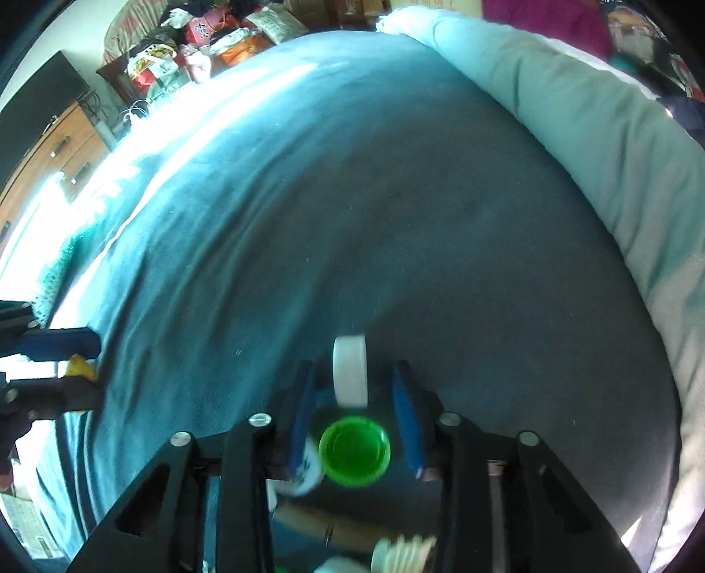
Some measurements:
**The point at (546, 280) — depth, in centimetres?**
11.1 cm

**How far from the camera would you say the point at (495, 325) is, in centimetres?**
10.8 cm

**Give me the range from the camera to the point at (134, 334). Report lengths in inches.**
5.6 in

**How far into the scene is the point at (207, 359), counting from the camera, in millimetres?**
125 mm

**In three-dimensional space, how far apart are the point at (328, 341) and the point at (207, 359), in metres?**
0.066 m

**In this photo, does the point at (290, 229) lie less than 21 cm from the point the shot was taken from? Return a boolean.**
True

